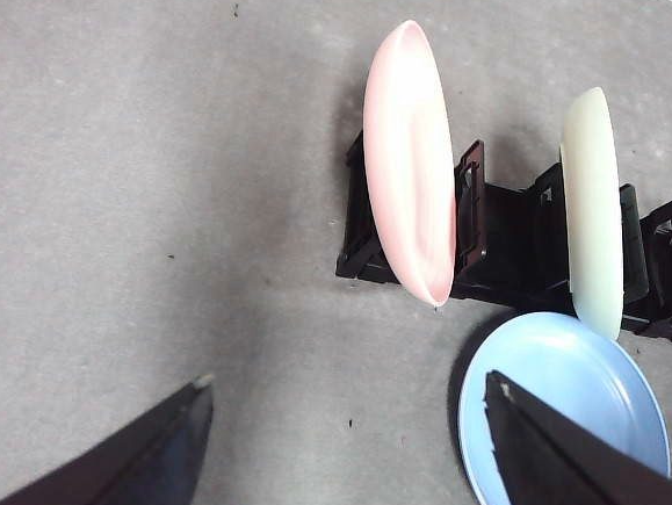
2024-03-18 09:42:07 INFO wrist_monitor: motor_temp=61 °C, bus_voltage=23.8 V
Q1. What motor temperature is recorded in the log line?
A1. The recorded motor temperature is 61 °C.

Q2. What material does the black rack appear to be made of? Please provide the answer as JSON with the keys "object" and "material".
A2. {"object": "black rack", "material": "plastic"}

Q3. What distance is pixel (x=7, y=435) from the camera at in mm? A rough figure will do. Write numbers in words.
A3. three hundred twenty-four millimetres

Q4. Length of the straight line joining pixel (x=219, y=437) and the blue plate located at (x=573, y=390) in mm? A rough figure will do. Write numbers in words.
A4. two hundred ninety-three millimetres

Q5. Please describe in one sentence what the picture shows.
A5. The picture shows a view from above of a pink dish and a pale green dish standing upright in a black rack, with a blue plate lying on the grey surface beside it and two dark gripper fingers at the lower edge.

